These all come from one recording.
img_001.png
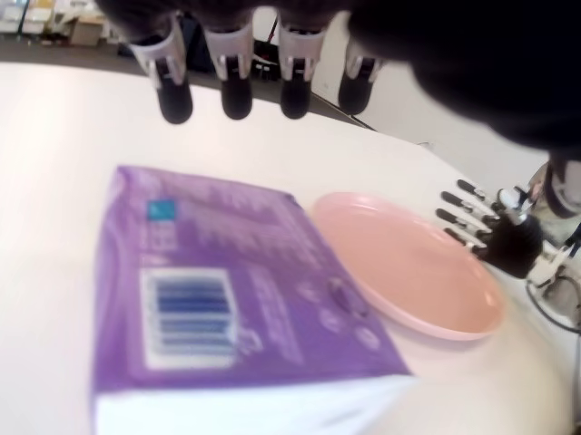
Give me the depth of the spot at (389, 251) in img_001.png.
33.1 cm

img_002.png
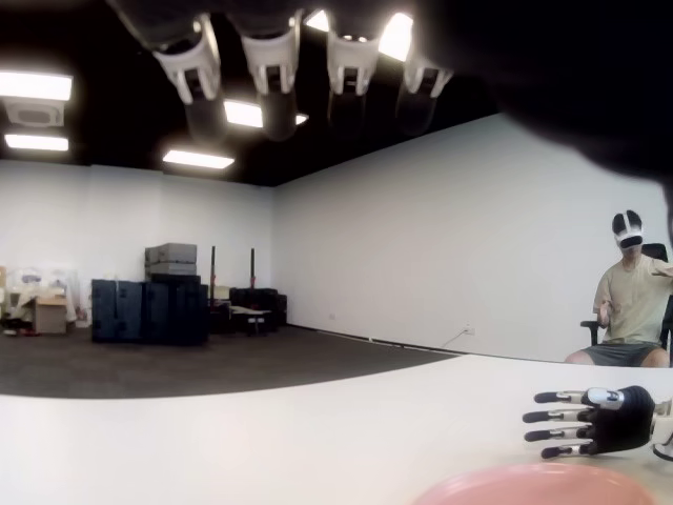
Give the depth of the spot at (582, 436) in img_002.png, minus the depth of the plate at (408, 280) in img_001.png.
4.7 cm

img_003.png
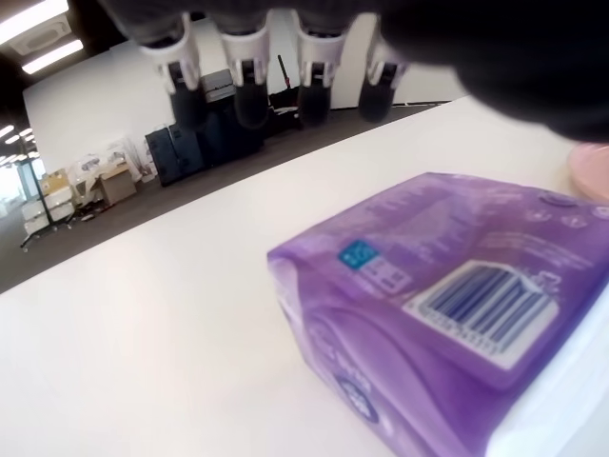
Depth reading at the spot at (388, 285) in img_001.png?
28.4 cm

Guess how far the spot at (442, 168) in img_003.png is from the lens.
41.6 cm

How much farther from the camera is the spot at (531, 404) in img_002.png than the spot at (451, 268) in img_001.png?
27.0 cm

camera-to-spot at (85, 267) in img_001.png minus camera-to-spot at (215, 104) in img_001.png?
-42.1 cm

